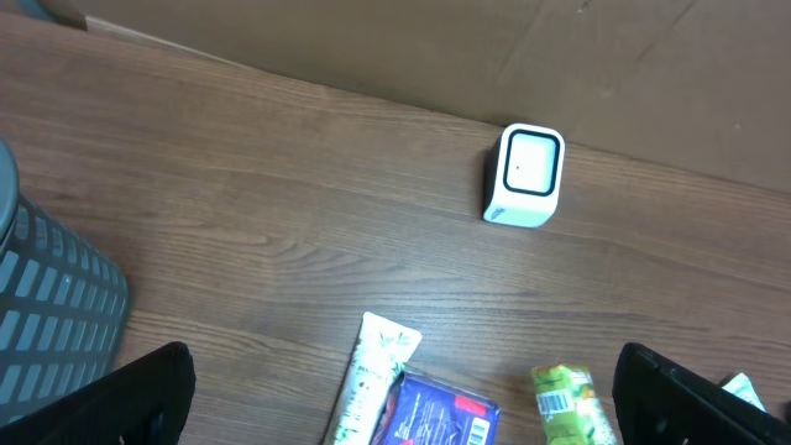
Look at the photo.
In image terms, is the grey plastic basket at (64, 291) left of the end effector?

yep

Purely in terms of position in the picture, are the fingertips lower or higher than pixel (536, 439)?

higher

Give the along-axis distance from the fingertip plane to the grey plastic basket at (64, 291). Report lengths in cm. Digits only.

20.1

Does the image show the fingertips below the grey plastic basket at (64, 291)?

yep

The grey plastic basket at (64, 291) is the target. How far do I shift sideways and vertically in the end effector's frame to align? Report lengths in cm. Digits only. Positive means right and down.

[-27.7, 12.4]

